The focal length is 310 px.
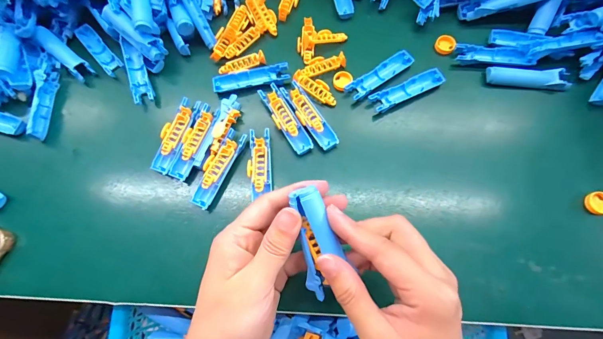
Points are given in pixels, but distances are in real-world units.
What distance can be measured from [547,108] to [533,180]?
0.073 metres

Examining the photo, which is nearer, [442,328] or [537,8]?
[442,328]

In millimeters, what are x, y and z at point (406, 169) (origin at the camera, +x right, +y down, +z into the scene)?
(110, 0, 325)

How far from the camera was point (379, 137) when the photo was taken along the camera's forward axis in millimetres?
323

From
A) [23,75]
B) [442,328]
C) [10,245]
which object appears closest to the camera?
[442,328]

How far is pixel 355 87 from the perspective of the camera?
1.018 ft

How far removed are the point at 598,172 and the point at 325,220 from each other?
289 millimetres

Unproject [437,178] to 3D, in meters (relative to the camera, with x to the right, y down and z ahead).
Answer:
(0.142, 0.010, 0.325)

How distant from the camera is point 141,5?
308mm

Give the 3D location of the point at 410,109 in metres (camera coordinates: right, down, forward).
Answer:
(0.112, -0.062, 0.321)

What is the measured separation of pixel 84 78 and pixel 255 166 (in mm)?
216

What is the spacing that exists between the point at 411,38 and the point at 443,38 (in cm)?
3.3

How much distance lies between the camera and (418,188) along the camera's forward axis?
32.7 cm

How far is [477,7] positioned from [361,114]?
16.3 centimetres

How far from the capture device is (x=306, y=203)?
0.634 ft

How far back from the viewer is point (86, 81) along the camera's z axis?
1.083ft

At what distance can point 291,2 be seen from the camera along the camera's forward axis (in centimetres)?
34.4

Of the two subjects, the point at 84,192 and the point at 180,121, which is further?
the point at 84,192

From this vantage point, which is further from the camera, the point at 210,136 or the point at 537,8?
the point at 537,8

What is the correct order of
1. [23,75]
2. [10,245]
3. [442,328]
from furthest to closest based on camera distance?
[23,75], [10,245], [442,328]

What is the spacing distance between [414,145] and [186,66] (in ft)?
0.846

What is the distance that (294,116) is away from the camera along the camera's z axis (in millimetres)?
295

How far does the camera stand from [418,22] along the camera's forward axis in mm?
326
